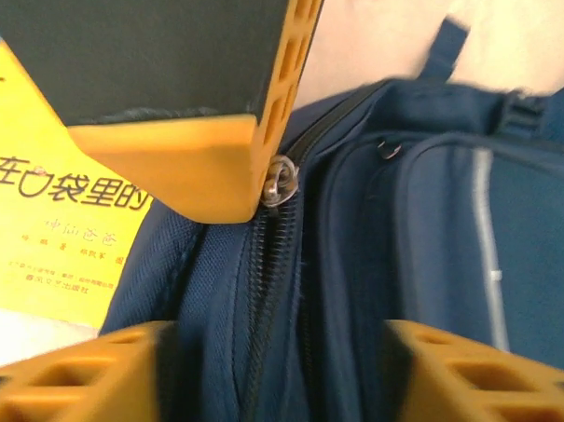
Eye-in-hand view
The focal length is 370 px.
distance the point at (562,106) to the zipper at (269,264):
25 cm.
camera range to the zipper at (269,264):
9 cm.
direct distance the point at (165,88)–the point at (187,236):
5 cm.
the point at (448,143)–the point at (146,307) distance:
16 cm.
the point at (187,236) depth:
10 cm.
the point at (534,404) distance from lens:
6 cm.
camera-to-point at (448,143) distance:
18 cm.
